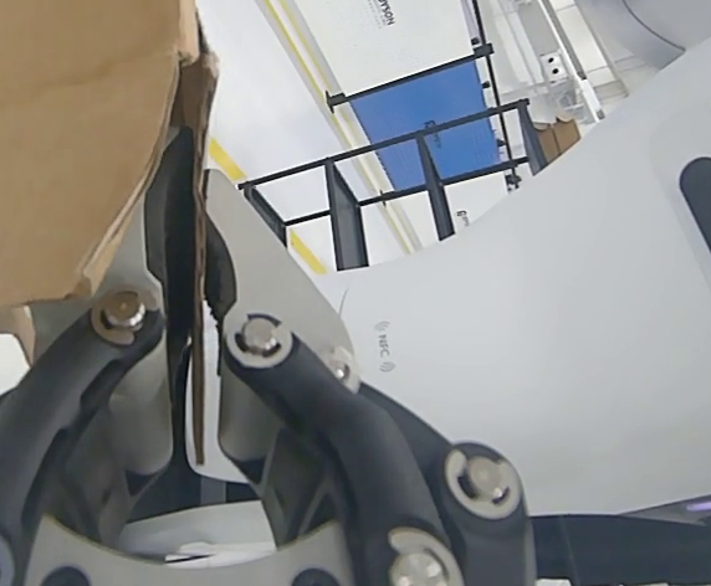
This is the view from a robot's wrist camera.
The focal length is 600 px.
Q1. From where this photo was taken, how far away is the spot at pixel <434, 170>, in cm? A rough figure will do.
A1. That's 215 cm.

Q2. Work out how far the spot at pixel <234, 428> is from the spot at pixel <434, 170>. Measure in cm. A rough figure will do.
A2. The distance is about 212 cm.

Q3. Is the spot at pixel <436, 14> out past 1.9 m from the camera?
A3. yes

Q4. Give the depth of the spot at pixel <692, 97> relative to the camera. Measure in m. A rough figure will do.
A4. 0.37 m or so.

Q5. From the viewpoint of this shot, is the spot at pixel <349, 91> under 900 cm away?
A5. yes

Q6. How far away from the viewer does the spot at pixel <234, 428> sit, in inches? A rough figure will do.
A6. About 4 in from the camera.

